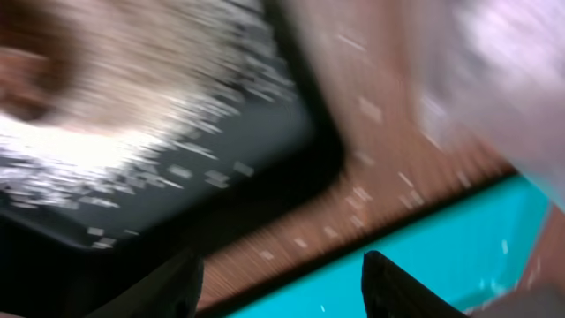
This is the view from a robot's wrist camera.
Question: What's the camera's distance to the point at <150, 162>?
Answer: 152 mm

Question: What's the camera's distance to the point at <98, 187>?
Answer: 154 mm

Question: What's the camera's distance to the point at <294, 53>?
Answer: 135 mm

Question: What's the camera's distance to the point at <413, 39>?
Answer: 148 mm

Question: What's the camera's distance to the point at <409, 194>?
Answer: 235 mm

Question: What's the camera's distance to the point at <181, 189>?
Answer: 169 mm

